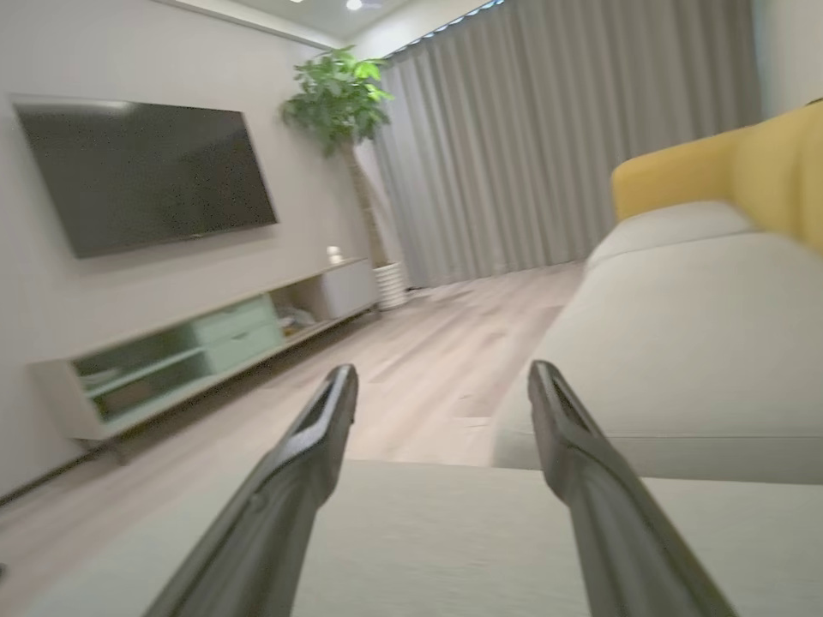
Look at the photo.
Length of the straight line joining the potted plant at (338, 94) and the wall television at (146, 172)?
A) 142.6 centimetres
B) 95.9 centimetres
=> A
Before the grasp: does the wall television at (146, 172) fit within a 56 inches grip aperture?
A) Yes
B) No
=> A
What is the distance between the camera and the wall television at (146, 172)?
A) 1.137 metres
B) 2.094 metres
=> B
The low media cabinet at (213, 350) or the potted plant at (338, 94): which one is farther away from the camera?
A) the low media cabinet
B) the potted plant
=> B
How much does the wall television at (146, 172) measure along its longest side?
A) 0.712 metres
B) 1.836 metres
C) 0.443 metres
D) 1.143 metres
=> D
